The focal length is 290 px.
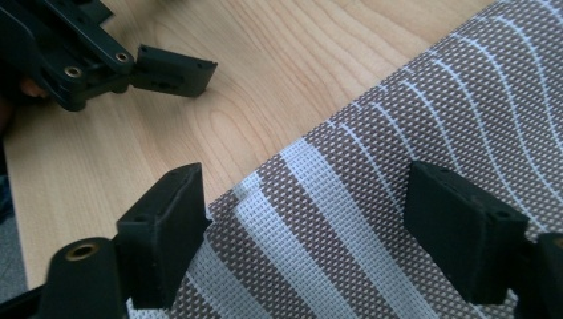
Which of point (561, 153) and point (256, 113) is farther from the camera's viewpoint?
point (256, 113)

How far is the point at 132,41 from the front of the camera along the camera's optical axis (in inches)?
8.07

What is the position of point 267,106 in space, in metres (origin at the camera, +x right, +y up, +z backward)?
(-0.008, 0.029, -0.163)

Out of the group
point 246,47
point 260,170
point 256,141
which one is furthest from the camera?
point 246,47

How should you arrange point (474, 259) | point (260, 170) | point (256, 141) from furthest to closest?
point (256, 141) > point (260, 170) > point (474, 259)

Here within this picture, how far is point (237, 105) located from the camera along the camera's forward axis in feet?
0.548

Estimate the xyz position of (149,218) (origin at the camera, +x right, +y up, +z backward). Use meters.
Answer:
(-0.028, -0.013, -0.062)

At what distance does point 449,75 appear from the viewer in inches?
4.28

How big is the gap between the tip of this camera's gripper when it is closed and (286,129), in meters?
0.049

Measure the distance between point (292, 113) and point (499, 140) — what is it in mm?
93

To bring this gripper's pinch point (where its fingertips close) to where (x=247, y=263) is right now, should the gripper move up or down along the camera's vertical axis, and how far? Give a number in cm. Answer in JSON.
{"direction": "down", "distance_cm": 3.1}

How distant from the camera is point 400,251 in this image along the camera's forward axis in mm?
109

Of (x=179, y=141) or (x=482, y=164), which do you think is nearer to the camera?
(x=482, y=164)

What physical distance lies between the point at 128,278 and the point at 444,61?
0.124 meters

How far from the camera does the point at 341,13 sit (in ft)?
0.580

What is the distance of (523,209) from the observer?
0.353 ft

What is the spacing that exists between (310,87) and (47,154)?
0.556 ft

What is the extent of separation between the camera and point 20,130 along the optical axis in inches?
7.62

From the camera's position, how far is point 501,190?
0.109 metres

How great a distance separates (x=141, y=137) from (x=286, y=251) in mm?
117

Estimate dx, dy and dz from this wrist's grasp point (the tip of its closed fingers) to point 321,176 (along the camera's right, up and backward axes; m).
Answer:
(0.006, 0.000, 0.005)

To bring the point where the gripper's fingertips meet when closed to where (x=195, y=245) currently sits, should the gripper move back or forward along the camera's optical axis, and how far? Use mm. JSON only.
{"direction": "back", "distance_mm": 31}

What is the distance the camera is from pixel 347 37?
169 mm

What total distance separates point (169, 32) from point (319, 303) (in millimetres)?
196

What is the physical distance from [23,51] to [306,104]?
12.7 centimetres

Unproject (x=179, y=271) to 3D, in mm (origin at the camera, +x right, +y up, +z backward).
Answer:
(-25, -28, -71)

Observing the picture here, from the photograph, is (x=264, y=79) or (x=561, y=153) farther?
(x=264, y=79)
